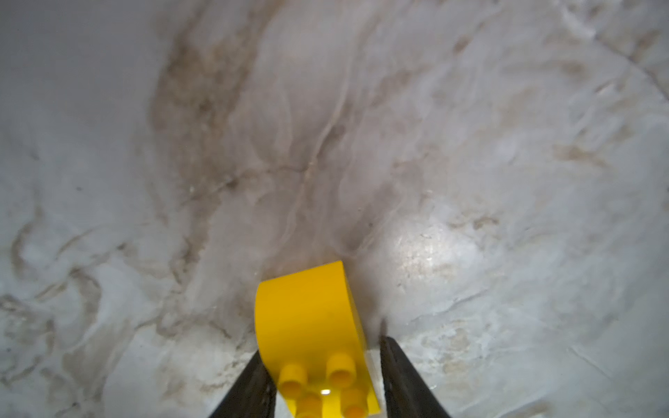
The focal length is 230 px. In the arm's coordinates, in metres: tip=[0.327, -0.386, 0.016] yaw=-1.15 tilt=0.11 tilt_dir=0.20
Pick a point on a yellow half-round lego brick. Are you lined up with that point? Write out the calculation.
Yellow half-round lego brick: at (307, 318)
Where the gripper would land: (330, 350)
Gap right in the picture ≈ -0.008 m
Gap up in the picture ≈ 0.027 m
Picture right, in the arm's axes = (cos(yaw), sin(yaw)) = (cos(-1.15), sin(-1.15)) = (0.408, -0.913)
Picture up, in the arm's axes = (-sin(yaw), cos(yaw)) = (0.913, 0.408)
Move = gap right · picture right + gap up · picture up = -0.008 · (0.408, -0.913) + 0.027 · (0.913, 0.408) = (0.021, 0.018) m
Goal = tip + move = (0.327, -0.386) + (0.021, 0.018) = (0.348, -0.368) m
Distance to move = √(0.021² + 0.018²) = 0.028 m
Lined up (within 0.02 m)? 0.028 ≥ 0.02, so no
